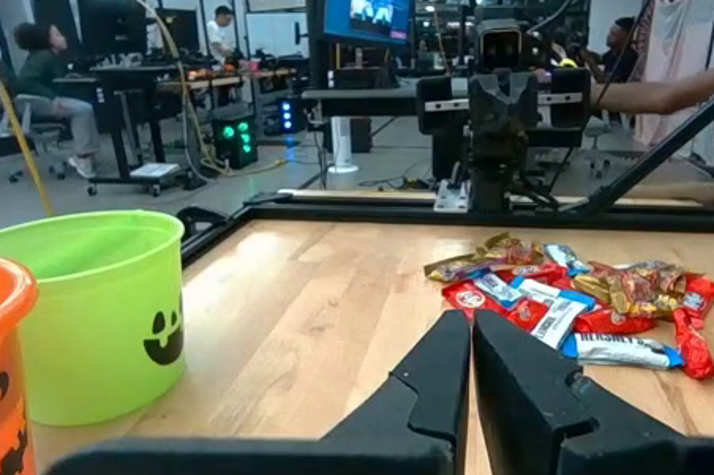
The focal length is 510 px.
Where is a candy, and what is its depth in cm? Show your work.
Location: (596, 349)
Endpoints: (563, 347), (678, 354)
Span in pixels = √((678 − 563)² + (354 − 347)²) = 115 px
True span ≈ 9.2 cm
Depth = focal length × true span / span in pixels = 510 × 9.2 / 115 = 40.8 cm
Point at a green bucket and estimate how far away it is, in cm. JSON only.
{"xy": [100, 333], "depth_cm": 32.8}
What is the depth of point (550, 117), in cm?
61.7
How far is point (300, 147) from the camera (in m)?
5.197
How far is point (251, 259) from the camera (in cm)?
63.8
